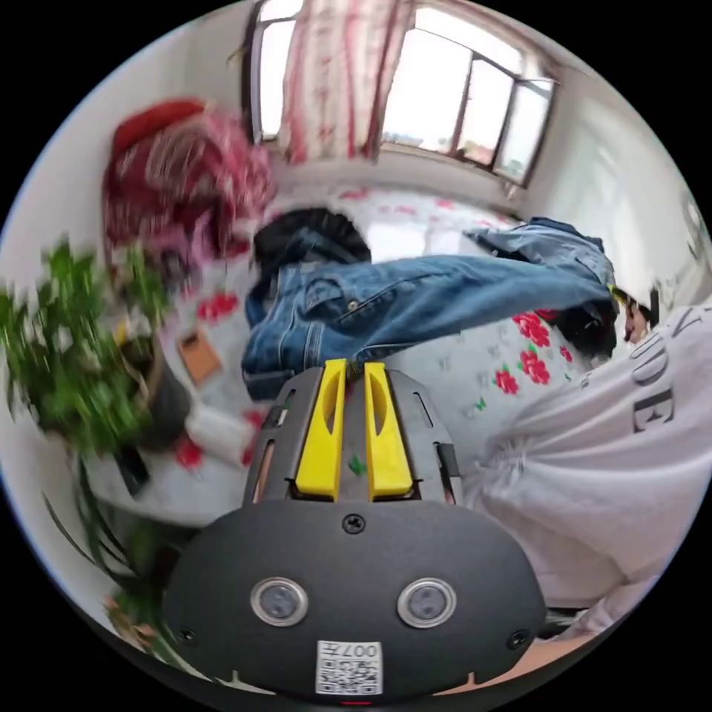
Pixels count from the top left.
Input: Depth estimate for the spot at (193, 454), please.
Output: Looks like 320 millimetres.
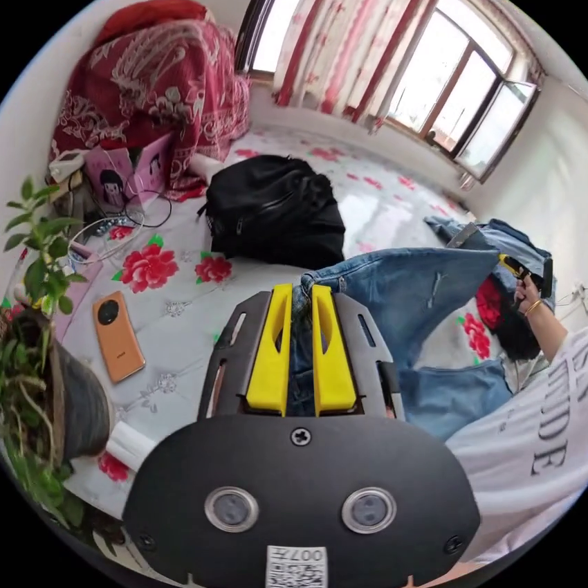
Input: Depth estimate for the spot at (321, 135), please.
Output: Looks like 1253 millimetres.
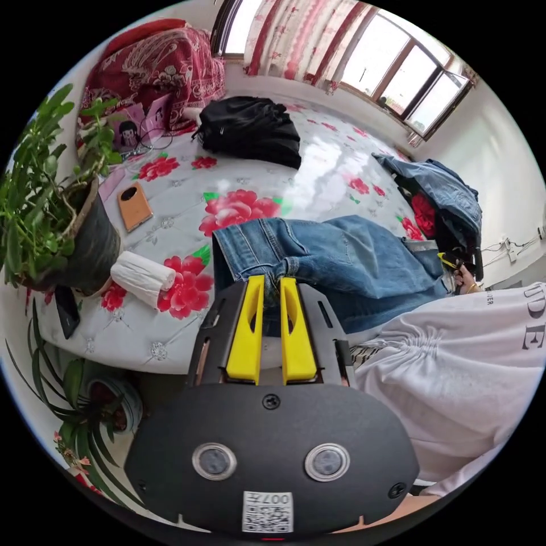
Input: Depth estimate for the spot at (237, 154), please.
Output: Looks like 447 millimetres.
